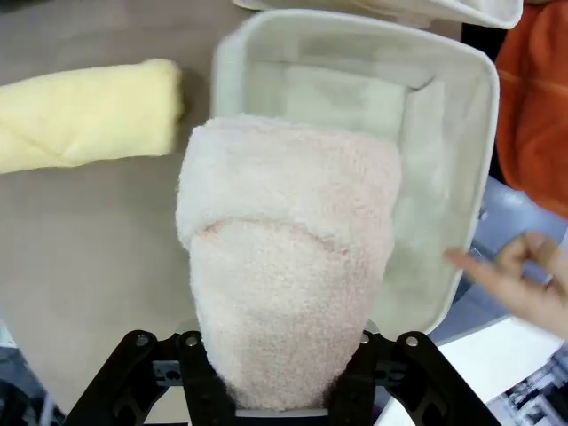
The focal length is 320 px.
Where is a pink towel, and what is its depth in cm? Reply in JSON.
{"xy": [288, 266], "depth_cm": 8.1}
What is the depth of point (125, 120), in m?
0.197
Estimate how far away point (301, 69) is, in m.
0.279
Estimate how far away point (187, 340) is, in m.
0.100
